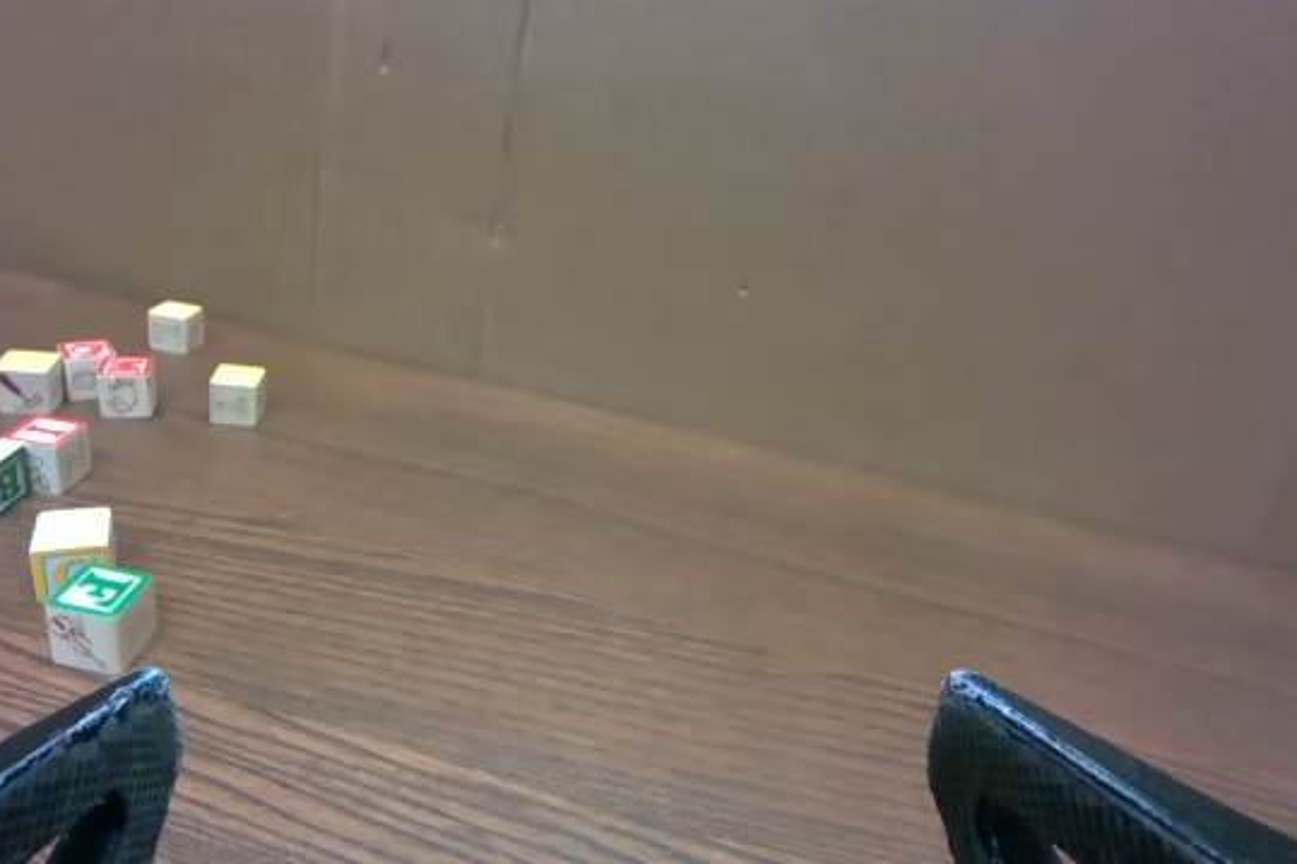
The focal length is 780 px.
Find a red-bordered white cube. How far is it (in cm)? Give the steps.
Location: (51, 448)
Opposite edges: (40, 418), (75, 483)
Span in pixels = √((75 − 40)² + (483 − 418)²) = 74 px
Physical span ≈ 4.0 cm
Depth = focal length × physical span ÷ span in pixels = 780 × 4.0 ÷ 74 = 42.2 cm
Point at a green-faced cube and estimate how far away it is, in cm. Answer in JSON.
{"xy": [102, 598], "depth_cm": 31.1}
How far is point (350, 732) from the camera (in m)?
0.31
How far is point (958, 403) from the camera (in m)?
0.58
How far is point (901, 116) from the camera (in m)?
0.51
